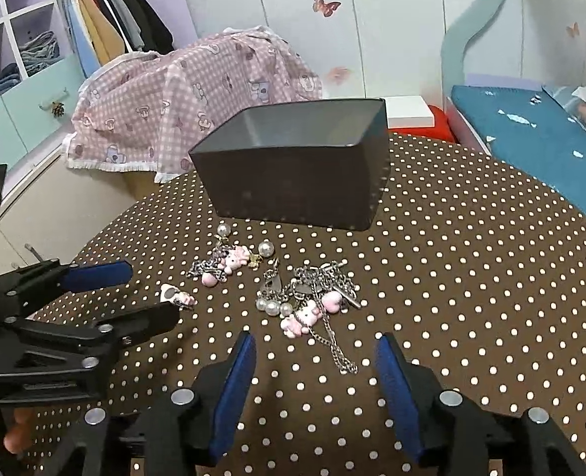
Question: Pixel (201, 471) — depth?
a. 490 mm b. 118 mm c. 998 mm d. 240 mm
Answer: b

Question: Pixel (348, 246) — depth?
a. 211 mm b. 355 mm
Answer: a

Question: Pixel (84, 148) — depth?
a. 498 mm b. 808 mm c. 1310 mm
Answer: b

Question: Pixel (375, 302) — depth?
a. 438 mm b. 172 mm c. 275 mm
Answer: b

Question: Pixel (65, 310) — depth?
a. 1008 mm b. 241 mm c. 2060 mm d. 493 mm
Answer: b

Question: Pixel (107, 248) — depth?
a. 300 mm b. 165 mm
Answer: a

